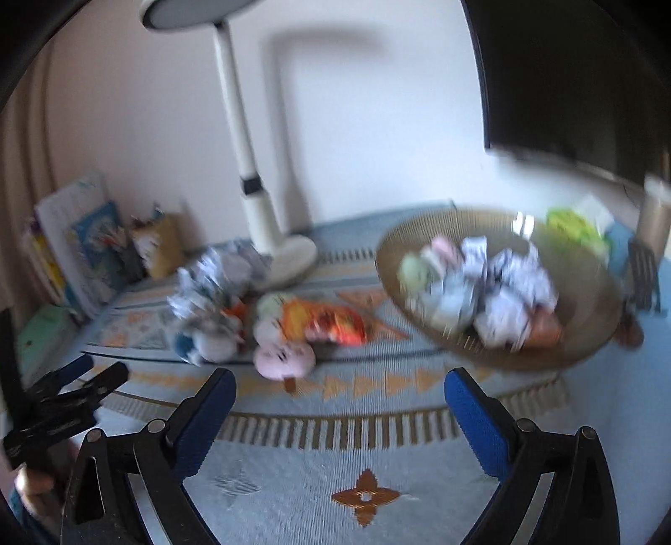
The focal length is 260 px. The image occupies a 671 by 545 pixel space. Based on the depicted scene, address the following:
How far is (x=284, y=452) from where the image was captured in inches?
6.70

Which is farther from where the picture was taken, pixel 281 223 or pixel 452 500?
pixel 281 223

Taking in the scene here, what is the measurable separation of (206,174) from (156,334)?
12.53 inches

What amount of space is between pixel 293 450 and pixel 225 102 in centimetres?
45.0

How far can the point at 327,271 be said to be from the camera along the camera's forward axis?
1.224ft

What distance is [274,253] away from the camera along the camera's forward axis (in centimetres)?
41.4

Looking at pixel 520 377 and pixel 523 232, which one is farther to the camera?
pixel 523 232

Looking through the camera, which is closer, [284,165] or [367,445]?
[367,445]

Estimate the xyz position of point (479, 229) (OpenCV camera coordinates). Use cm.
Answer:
(20.1, -9.5, 32.0)

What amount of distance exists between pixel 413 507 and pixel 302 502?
0.075 metres

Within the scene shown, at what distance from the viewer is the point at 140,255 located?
46.5 cm

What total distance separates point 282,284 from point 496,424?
1.057ft

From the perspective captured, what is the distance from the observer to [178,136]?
1.219ft

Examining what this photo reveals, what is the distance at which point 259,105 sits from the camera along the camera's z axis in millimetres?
349

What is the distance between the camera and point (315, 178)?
0.433 metres

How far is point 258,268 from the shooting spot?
12.88 inches

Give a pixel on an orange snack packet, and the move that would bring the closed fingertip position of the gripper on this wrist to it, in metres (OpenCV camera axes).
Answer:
[331,323], offset (-0.007, -0.011, 0.114)

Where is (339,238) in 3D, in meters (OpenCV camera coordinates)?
(0.004, -0.102, 0.452)
